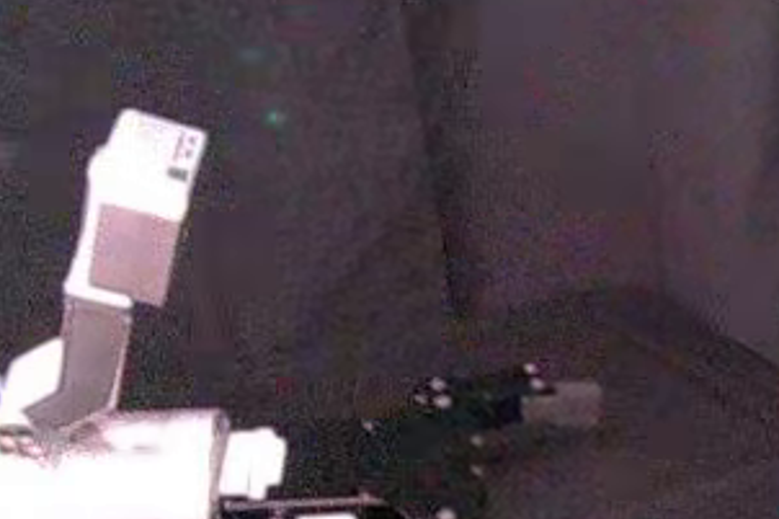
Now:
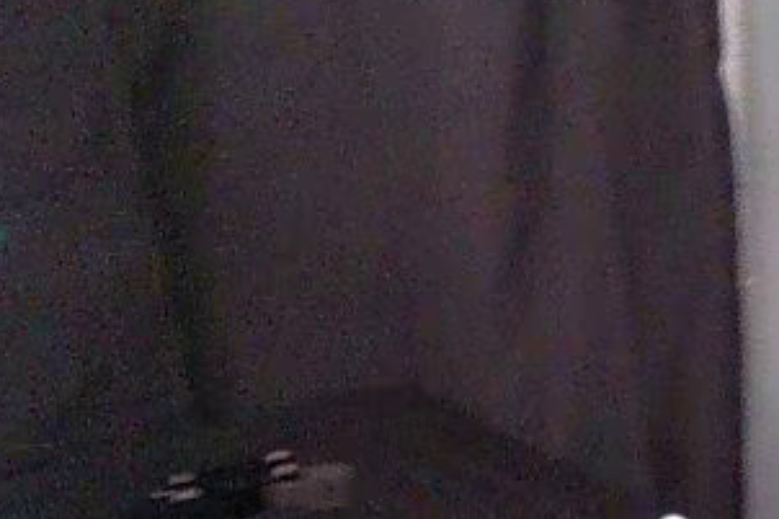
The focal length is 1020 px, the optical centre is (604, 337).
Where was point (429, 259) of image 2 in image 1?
[684, 157]
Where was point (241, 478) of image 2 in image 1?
[496, 389]
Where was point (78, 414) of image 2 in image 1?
[343, 292]
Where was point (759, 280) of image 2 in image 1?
out of view
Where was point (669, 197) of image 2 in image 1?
out of view
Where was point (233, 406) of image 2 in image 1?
[484, 294]
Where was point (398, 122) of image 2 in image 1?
[663, 11]
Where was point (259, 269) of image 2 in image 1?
[515, 160]
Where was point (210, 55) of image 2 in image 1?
out of view
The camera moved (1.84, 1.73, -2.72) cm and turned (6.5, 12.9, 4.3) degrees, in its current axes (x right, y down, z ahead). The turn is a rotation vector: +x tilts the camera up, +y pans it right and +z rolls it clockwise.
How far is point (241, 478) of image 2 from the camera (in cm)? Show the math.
Match in image 1: (496, 389)
Lens distortion: small
With the camera's turn undone = (496, 389) rotated by (-6.5, -12.9, -4.3) degrees = (260, 530)
Disparity in y = 530 - 478 = 52 px
Pixels from centre = 530 - 337 = 193 px
Depth = (focal length * move down - pixels from centre * move ahead) / disparity = (1020 * 1.73 - 193 * (-2.72)) / 52 = (1764.6 - (-524.96)) / 52 = 2289.56 / 52 = 44.0 cm
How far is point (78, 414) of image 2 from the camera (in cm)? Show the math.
Match in image 1: (343, 292)
Lens distortion: small
With the camera's turn undone = (343, 292) rotated by (-6.5, -12.9, -4.3) degrees = (79, 440)
Disparity in y = 440 - 414 = 26 px
Pixels from centre = 440 - 337 = 103 px
Depth = (focal length * move down - pixels from centre * move ahead) / disparity = (1020 * 1.73 - 103 * (-2.72)) / 26 = (1764.6 - (-280.16)) / 26 = 2044.76 / 26 = 78.6 cm
